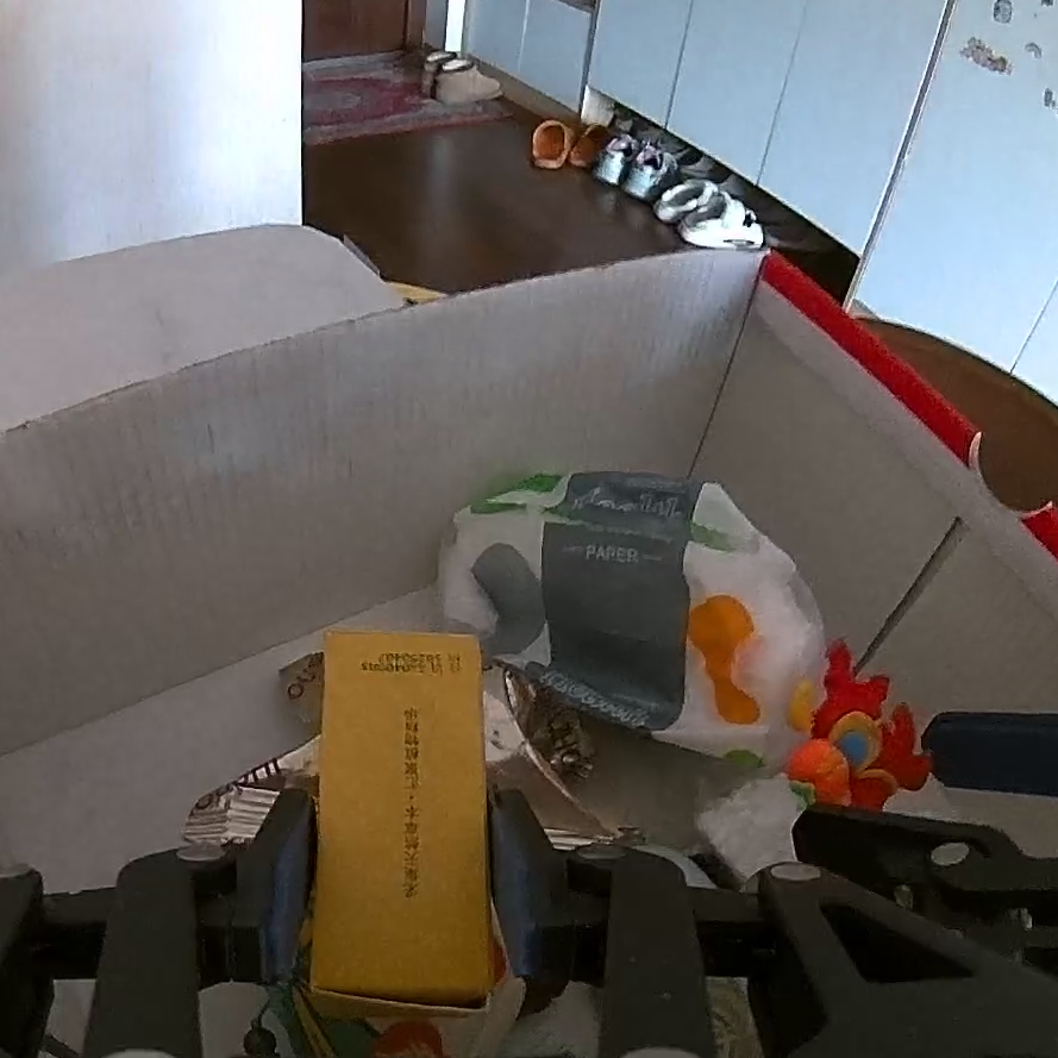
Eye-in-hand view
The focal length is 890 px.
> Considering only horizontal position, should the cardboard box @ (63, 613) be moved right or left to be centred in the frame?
right
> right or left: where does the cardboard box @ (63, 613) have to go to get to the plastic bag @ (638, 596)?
right
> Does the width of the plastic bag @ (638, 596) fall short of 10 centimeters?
yes
